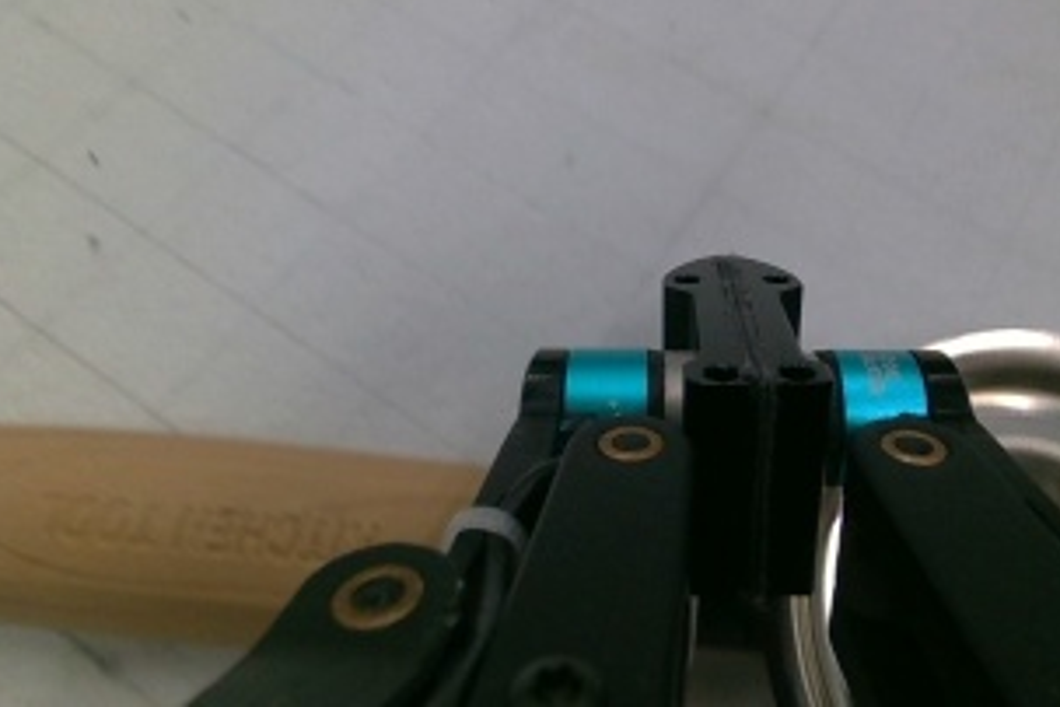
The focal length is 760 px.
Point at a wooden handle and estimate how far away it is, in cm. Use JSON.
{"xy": [138, 533], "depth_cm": 8.6}
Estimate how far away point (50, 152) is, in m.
0.121
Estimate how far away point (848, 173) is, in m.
0.133
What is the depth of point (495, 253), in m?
0.120
